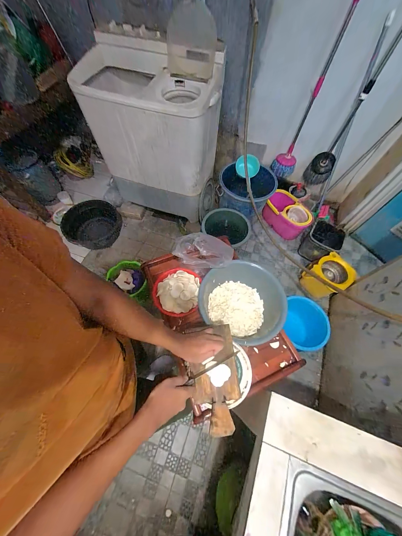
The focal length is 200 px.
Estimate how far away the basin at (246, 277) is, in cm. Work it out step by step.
Edges: (198, 303), (287, 303)
Actual span: about 34.5 cm
Span in pixels = 287 - 198 = 89 px
Depth = focal length * actual span / span in pixels = 200 * 34.5 / 89 = 77.5 cm
